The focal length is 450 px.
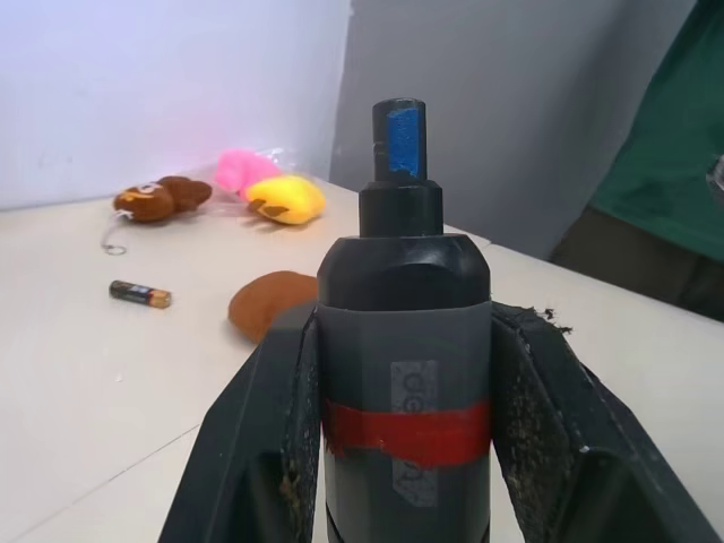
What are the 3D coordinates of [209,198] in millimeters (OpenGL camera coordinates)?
(-212, 105, -619)

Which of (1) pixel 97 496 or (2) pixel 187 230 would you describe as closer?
(1) pixel 97 496

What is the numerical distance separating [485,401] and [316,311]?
36 millimetres

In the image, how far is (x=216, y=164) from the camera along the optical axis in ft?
2.235

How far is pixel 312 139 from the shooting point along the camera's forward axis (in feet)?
2.754

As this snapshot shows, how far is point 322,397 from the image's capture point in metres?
0.087

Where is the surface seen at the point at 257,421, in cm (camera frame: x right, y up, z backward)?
(-1.5, -2.1, -6.2)

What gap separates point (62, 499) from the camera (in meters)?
0.214

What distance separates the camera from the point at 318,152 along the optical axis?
2.832 feet

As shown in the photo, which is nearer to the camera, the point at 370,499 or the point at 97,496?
the point at 370,499

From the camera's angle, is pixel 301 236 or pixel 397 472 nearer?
pixel 397 472

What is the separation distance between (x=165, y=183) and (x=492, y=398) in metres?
0.539

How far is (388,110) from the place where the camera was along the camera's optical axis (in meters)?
0.079

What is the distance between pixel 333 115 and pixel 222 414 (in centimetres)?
85.6

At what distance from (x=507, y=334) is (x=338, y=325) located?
3.0cm

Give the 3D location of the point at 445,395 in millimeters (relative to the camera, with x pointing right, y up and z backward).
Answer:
(14, -21, -76)

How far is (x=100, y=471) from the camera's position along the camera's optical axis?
0.756 ft

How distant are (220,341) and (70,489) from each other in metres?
0.141

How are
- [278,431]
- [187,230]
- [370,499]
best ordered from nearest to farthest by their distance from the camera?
[278,431], [370,499], [187,230]

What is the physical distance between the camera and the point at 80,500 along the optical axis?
0.704ft

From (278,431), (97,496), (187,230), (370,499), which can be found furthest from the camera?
(187,230)

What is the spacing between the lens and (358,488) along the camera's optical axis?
0.270 ft

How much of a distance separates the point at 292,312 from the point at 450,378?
0.113 feet
